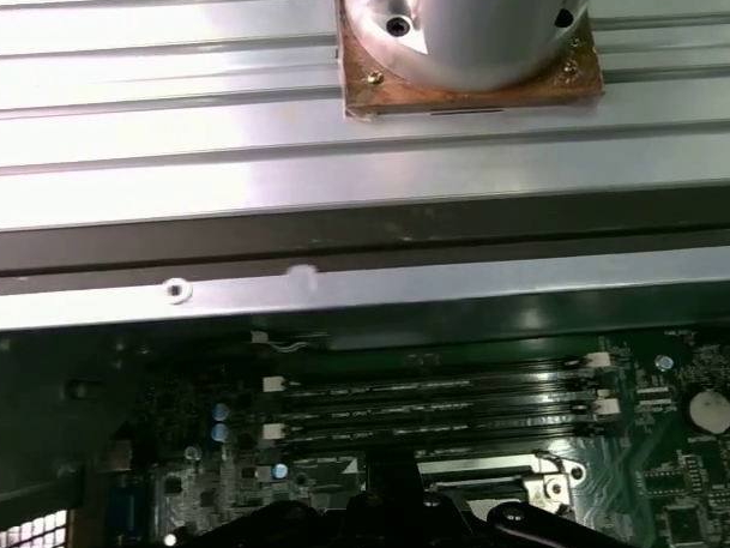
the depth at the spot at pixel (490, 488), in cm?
roughly 21.0 cm
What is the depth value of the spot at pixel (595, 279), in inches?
roughly 3.4 in
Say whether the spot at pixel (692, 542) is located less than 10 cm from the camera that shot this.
no
